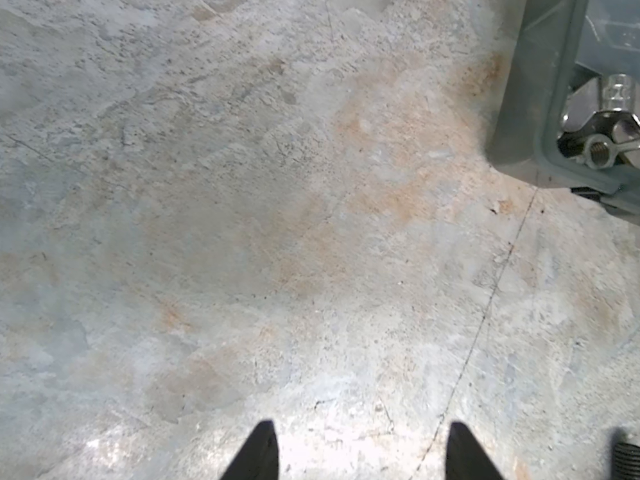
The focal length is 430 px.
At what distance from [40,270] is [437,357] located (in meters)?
0.161

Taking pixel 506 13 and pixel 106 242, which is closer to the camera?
pixel 106 242

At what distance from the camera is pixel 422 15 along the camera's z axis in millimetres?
187

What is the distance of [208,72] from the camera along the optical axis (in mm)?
174

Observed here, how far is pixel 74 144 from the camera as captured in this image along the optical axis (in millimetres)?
169

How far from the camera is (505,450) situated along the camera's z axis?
0.204 metres

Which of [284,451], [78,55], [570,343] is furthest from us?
[570,343]

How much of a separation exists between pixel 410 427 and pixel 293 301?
0.243 feet

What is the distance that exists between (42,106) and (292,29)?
0.322 feet

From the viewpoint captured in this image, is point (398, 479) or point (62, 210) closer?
point (62, 210)

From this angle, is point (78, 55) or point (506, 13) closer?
point (78, 55)

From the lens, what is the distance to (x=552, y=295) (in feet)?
0.671

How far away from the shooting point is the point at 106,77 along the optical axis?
169mm

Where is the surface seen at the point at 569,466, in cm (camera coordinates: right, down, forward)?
(12.2, 10.2, 21.1)

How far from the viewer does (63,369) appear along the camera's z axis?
17.3 cm

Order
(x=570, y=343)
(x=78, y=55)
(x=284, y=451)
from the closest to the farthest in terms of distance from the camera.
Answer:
(x=78, y=55)
(x=284, y=451)
(x=570, y=343)

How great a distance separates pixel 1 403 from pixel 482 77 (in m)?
0.227

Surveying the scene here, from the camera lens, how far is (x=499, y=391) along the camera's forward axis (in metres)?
0.202

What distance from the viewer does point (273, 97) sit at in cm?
17.9

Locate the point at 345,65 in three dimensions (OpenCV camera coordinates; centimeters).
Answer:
(1.1, -7.1, 18.3)

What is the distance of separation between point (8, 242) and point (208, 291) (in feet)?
0.234

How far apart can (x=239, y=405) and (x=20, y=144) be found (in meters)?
0.123

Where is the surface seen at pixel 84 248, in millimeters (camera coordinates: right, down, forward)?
(-86, 2, 171)
